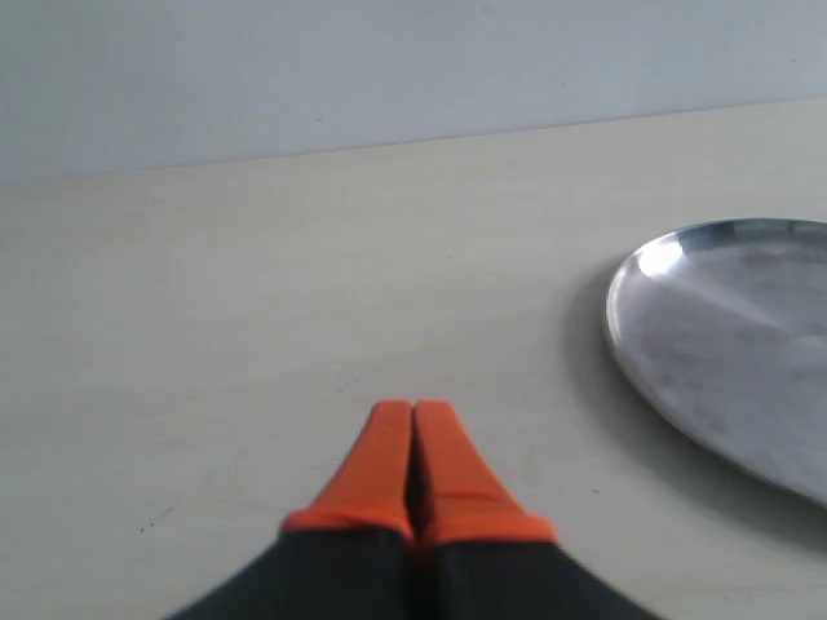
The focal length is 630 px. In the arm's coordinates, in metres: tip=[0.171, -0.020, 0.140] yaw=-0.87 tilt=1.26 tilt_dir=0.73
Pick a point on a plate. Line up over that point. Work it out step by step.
Plate: at (724, 336)
Going straight down, the gripper lands: below the picture
Error right in the picture ≈ 0.173 m
Error up in the picture ≈ 0.210 m
Picture right, in the arm's axes = (cos(yaw), sin(yaw)) = (cos(-0.87), sin(-0.87)) = (0.645, -0.764)
Picture up, in the arm's axes = (-sin(yaw), cos(yaw)) = (0.764, 0.645)
Move = error right × picture right + error up × picture up = 0.173 × (0.645, -0.764) + 0.210 × (0.764, 0.645) = (0.272, 0.003) m
Target = tip + move = (0.171, -0.020) + (0.272, 0.003) = (0.443, -0.017) m
Distance to move = √(0.272² + 0.003²) = 0.272 m
Lined up before moving (within 0.02 m)? 0.272 ≥ 0.02, so no
